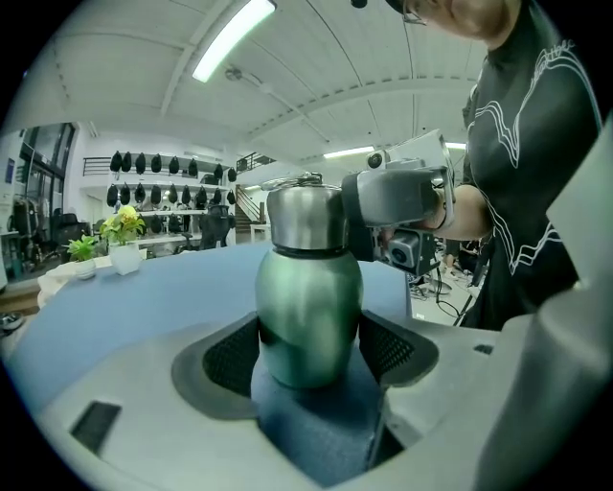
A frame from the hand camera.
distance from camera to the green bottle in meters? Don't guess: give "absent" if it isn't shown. 0.065 metres
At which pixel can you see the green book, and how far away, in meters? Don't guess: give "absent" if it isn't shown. absent
